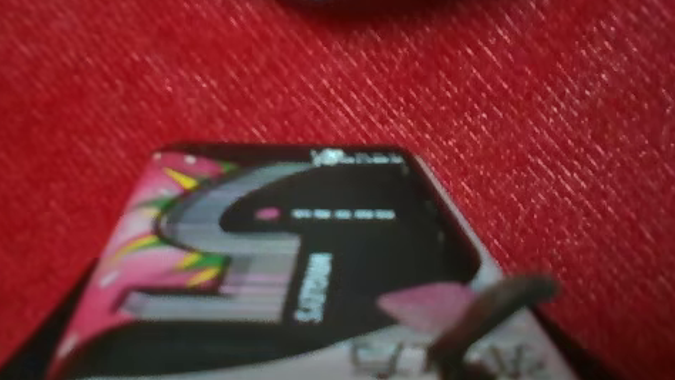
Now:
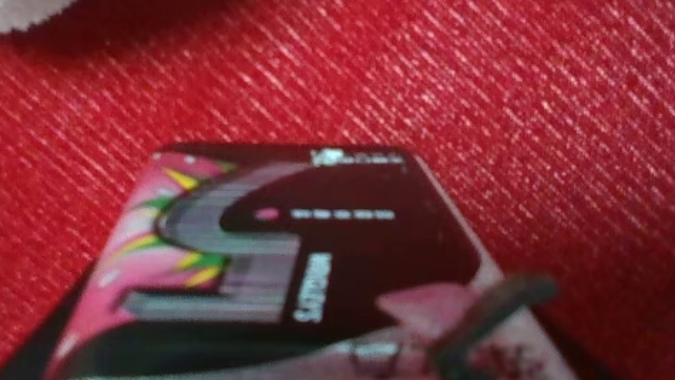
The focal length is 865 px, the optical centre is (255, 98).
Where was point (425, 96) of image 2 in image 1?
[602, 72]
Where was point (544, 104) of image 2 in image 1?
out of view
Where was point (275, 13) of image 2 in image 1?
[499, 2]
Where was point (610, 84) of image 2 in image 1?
out of view
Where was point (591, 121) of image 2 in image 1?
out of view
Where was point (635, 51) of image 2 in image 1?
out of view
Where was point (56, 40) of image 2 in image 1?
[338, 9]
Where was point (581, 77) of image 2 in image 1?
out of view
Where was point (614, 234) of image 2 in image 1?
out of view
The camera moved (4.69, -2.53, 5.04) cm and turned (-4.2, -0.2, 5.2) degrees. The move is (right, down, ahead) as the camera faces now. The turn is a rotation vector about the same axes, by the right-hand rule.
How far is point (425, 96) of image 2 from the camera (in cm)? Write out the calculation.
In image 1: (602, 72)
Lens distortion: small
With the camera's turn undone = (602, 72) rotated by (4.2, 0.2, -5.2) degrees = (601, -24)
Disparity in x = 601 - 425 = 176 px
Pixels from centre = 601 - 255 = 346 px
Depth = (focal length * move right - pixels from centre * move ahead) / disparity = (865 * 4.69 - 346 * 5.04) / 176 = (4056.85 - 1743.84) / 176 = 2313.01 / 176 = 13.1 cm
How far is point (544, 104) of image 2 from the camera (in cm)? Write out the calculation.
In image 1: out of view, so can't triangulate
Estimated depth ≈ 13.5 cm
